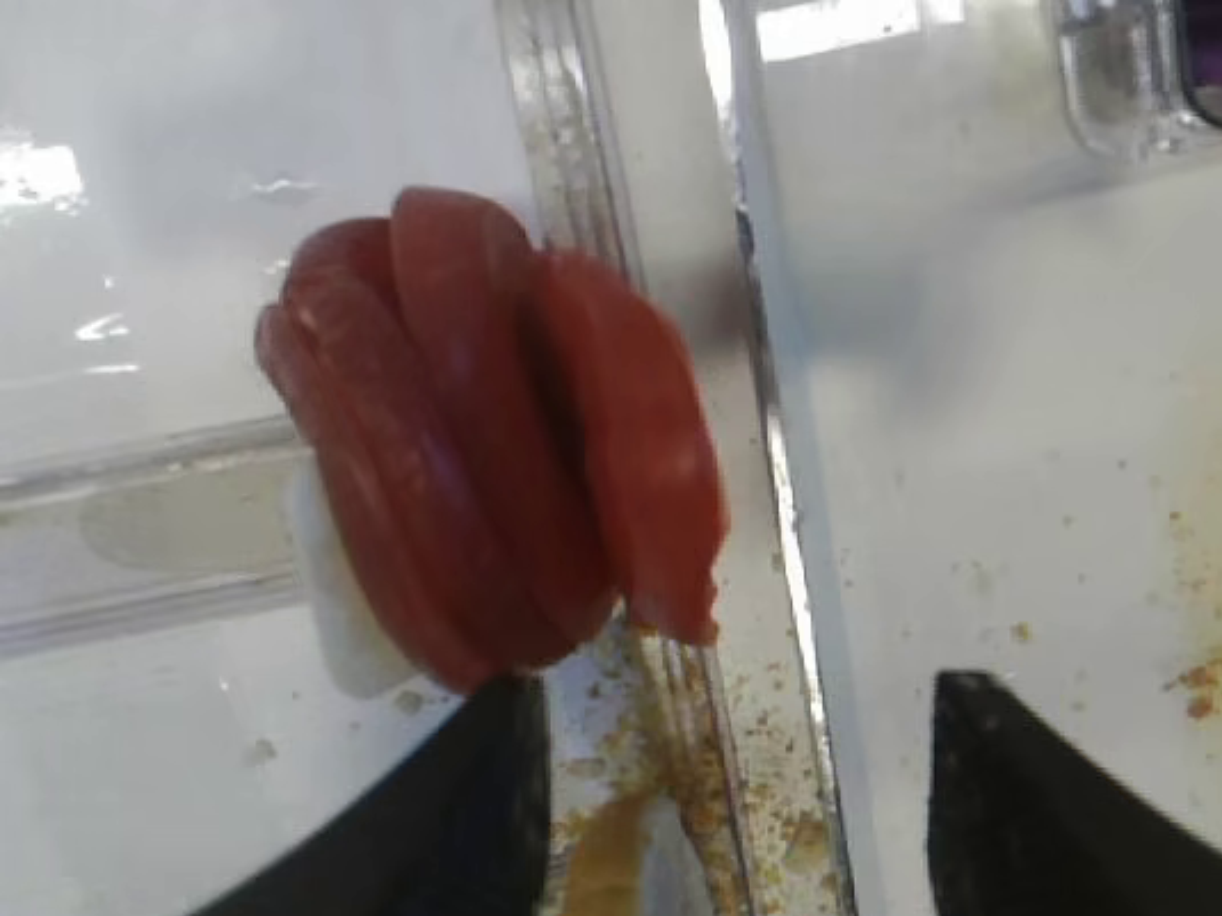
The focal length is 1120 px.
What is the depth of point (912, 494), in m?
0.23
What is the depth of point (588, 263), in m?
0.16
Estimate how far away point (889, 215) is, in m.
0.21
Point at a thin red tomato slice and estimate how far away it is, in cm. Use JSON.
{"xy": [617, 355], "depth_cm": 14.7}
